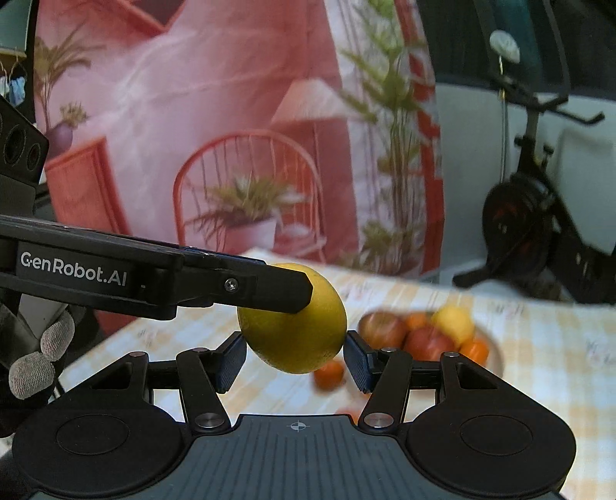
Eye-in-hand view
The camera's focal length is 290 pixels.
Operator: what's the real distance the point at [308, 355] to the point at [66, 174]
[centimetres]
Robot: approx. 77.1 centimetres
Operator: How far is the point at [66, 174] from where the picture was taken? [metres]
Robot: approx. 0.531 metres
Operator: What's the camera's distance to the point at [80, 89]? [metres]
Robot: approx. 0.463 metres
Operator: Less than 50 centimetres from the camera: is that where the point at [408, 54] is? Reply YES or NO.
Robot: NO
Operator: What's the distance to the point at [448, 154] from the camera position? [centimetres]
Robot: approx. 118.6 centimetres
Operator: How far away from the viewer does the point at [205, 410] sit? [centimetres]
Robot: approx. 6.1 centimetres
